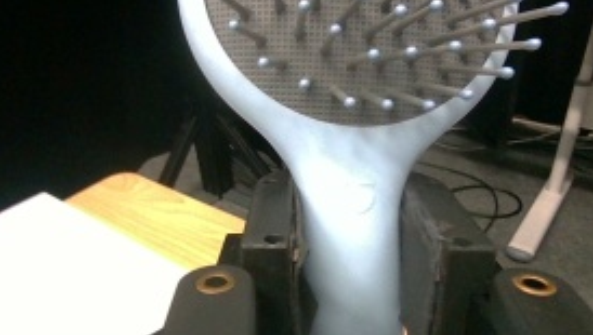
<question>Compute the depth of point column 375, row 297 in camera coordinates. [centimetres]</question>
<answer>9.1cm</answer>
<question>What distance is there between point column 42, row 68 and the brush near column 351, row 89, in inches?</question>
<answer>41.9in</answer>
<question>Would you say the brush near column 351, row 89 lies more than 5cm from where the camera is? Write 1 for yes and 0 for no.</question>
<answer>1</answer>
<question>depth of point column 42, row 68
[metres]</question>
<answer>0.982m</answer>
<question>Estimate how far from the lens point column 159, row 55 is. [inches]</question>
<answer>49.5in</answer>
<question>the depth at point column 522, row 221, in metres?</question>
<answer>1.388m</answer>
